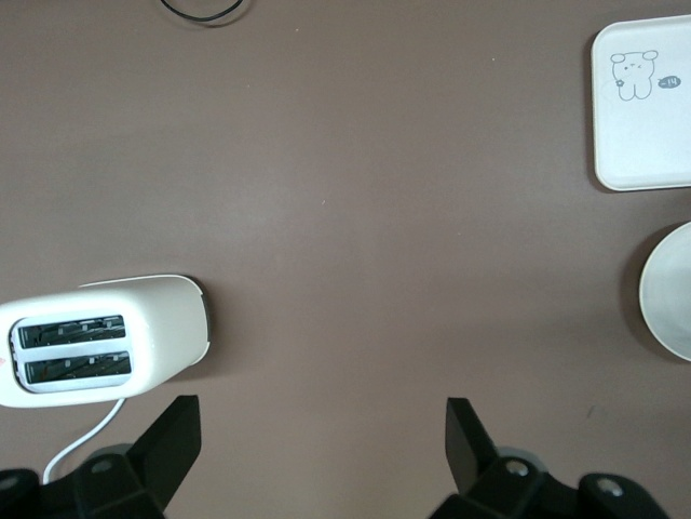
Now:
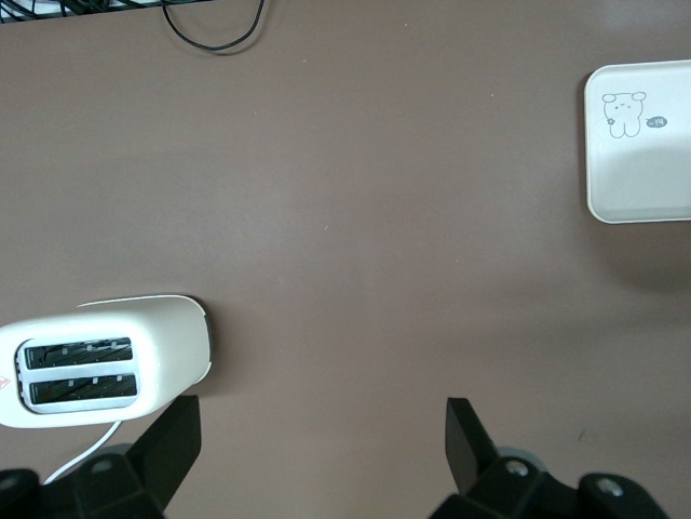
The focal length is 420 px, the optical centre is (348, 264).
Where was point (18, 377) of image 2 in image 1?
[13, 357]
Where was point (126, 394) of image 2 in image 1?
[121, 372]
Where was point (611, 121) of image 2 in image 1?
[620, 83]
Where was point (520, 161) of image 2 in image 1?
[524, 128]
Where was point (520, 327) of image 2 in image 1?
[526, 301]
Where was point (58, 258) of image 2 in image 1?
[54, 240]
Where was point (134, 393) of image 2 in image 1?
[128, 370]
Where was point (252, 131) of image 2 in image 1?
[245, 105]
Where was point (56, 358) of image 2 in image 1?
[52, 338]
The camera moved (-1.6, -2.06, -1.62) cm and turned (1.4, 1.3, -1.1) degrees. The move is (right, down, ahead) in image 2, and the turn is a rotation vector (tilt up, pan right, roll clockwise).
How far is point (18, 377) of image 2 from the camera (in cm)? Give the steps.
In image 1: (13, 357)
Lens distortion: small
Corrected for the turn = (13, 357) rotated by (-1.4, -1.3, 1.1) degrees = (-7, 363)
Shift in x = -7 - 18 = -25 px
Pixels from centre = -7 - 348 = -355 px
Depth = (focal length · move right - pixels from centre · move ahead) / shift = (420 · (-1.6) - (-355) · (-1.62)) / (-25) = (-672 - 575.1) / (-25) = -1247.1 / (-25) = 49.9 cm
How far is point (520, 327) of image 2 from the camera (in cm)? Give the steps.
In image 1: (526, 301)
Lens distortion: small
Corrected for the turn = (526, 301) rotated by (-1.4, -1.3, 1.1) degrees = (514, 314)
Shift in y = 314 - 327 = -13 px
Pixels from centre = 314 - 264 = 50 px
Depth = (focal length · move down - pixels from centre · move ahead) / shift = (420 · (-2.06) - 50 · (-1.62)) / (-13) = (-865.2 - (-81)) / (-13) = -784.2 / (-13) = 60.3 cm
